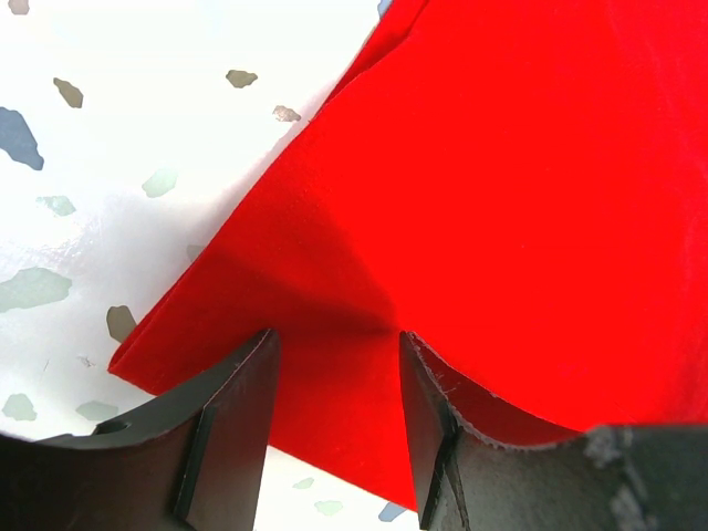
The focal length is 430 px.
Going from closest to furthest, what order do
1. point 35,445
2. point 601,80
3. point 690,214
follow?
point 35,445
point 601,80
point 690,214

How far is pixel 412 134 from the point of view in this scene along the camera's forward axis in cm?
15.2

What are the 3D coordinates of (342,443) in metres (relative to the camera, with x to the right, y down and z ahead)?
(-0.008, 0.070, 0.174)

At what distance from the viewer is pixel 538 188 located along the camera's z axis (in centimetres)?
18.2

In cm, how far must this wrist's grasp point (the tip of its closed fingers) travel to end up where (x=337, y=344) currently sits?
1.4

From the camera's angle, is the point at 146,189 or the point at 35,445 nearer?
the point at 35,445

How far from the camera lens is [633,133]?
0.645 ft

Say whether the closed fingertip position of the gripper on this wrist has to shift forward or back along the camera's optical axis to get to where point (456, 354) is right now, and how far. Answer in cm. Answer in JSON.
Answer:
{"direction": "forward", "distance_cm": 3.8}

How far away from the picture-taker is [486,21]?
0.502ft

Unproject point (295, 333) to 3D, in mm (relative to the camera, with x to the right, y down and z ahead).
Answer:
(-23, 23, 153)

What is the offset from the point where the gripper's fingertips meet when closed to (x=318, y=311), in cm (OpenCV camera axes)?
(-0.7, -0.9, 0.5)

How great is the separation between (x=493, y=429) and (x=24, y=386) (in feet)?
0.436

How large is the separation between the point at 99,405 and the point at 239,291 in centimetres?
5.6

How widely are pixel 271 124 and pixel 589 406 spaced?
0.721ft

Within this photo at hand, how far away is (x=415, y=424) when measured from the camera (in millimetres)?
109

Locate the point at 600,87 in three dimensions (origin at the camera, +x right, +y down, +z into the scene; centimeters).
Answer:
(10.2, -7.7, 18.2)

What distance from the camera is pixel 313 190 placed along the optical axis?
0.467 ft

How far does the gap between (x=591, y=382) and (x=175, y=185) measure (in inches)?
8.81

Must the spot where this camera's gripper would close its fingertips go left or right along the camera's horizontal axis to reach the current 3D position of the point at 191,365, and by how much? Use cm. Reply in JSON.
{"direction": "left", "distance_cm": 4.7}

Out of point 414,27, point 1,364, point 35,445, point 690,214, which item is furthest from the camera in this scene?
point 690,214

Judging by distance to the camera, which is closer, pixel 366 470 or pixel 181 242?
pixel 181 242

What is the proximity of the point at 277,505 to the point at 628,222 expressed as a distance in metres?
0.206

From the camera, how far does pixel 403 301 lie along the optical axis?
0.168 meters

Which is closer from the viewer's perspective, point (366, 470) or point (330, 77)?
point (330, 77)

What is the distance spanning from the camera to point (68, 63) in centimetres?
11.1

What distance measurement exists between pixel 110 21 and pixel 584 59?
171mm

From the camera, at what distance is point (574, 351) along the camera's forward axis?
0.218 meters
